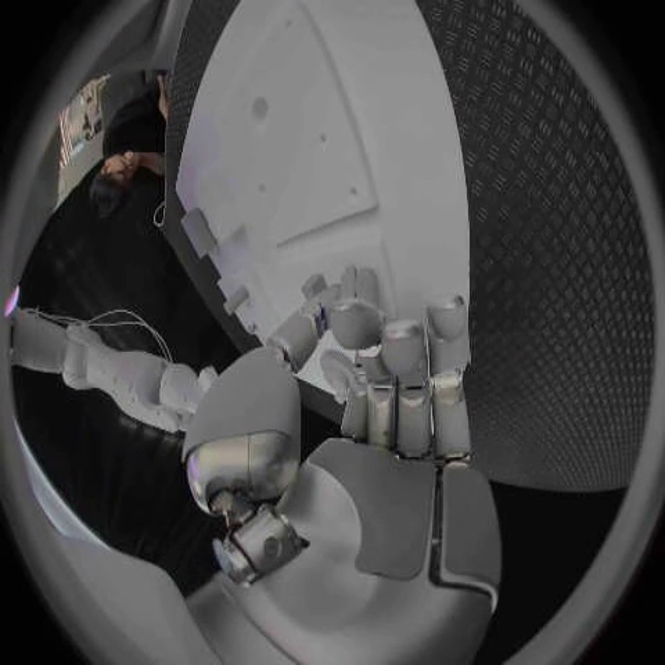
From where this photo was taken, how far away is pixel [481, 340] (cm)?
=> 11.3
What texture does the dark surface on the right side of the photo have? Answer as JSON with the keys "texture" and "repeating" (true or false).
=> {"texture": "small groups of short raised lines", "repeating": true}
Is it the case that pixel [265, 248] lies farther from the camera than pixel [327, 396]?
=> No.
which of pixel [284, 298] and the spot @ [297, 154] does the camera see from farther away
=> pixel [284, 298]
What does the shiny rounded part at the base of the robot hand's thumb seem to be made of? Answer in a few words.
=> Polished metal
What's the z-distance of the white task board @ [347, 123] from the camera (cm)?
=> 7.4
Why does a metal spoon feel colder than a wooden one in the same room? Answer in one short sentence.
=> Metal conducts heat away from your hand faster than wood does.
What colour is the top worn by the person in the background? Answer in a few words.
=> Black
